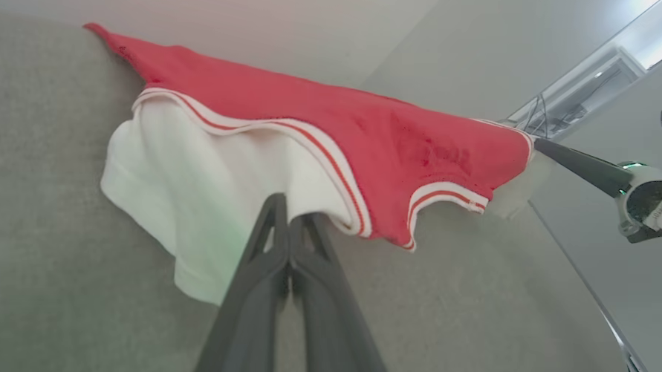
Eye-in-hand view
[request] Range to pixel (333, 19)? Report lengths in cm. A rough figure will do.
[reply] Estimated at 55 centimeters.
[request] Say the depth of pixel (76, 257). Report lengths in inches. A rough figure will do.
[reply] Maybe 6 inches.
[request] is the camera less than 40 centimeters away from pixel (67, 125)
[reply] Yes
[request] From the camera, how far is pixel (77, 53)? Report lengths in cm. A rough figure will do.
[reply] Roughly 23 centimeters from the viewpoint.
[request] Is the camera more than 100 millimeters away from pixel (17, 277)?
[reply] Yes
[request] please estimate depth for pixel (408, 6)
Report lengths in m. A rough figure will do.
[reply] Roughly 0.61 meters.
